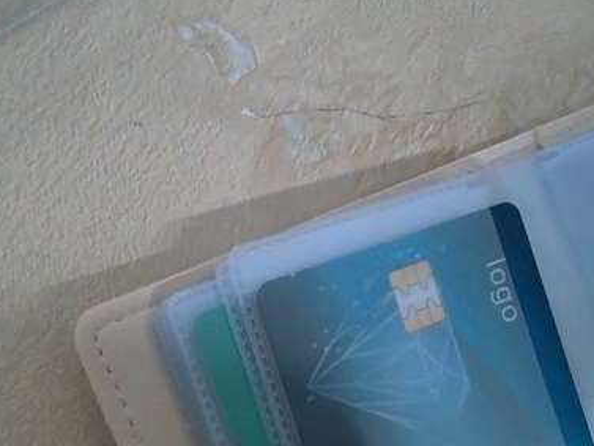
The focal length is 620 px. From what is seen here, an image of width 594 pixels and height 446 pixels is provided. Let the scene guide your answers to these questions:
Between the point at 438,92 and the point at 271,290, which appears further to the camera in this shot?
the point at 438,92

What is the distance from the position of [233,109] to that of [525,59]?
68 millimetres

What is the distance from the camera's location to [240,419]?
0.096m

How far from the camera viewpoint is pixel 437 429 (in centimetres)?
10.5

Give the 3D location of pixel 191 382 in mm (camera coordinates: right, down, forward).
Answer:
(-17, 26, 96)

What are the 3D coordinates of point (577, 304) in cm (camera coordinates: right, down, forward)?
(5.7, 1.7, 12.7)

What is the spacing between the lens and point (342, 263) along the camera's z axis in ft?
0.344

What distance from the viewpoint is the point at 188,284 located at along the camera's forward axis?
0.341 feet

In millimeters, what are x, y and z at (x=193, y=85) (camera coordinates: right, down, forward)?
(-19, -25, 115)

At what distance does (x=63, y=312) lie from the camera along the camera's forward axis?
0.101m

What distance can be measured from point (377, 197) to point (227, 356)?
0.142ft

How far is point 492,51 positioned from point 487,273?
5.3 cm

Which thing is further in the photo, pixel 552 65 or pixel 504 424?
pixel 552 65

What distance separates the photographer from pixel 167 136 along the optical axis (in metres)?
0.112

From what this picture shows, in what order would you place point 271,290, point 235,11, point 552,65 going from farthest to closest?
point 552,65
point 235,11
point 271,290

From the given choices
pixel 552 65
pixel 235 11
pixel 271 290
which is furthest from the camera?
pixel 552 65

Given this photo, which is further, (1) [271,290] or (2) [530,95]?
(2) [530,95]

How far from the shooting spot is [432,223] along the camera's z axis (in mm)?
112

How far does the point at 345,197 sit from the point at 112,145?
45mm

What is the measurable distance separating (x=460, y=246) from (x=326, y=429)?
40 millimetres

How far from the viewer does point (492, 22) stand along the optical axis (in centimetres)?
13.9

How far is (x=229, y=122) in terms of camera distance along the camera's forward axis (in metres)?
0.116

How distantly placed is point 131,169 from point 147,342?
3.1 centimetres
